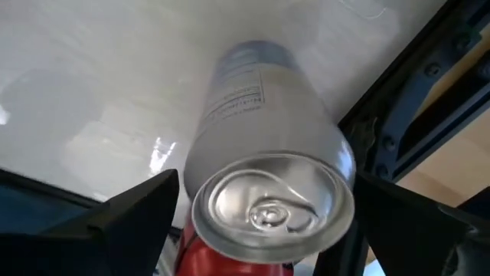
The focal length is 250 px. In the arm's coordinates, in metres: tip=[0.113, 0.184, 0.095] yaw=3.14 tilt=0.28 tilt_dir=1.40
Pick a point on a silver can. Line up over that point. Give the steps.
Silver can: at (269, 172)
Going straight down, the gripper lands at: (268, 181)
Error right in the image ≈ -0.001 m
Error up in the image ≈ 0.021 m
Image right, in the arm's axes = (cos(yaw), sin(yaw)) = (cos(3.14), sin(3.14)) = (-1.000, 0.002)
Image up, in the arm's axes = (-sin(yaw), cos(yaw)) = (-0.002, -1.000)
Move = error right × image right + error up × image up = -0.001 × (-1.000, 0.002) + 0.021 × (-0.002, -1.000) = (0.001, -0.021) m
Target = tip + move = (0.113, 0.184) + (0.001, -0.021) = (0.114, 0.163) m
Length of the move = √(0.001² + (-0.021)²) = 0.021 m
Lined up already (within 0.02 m)? 0.021 ≥ 0.02, so no
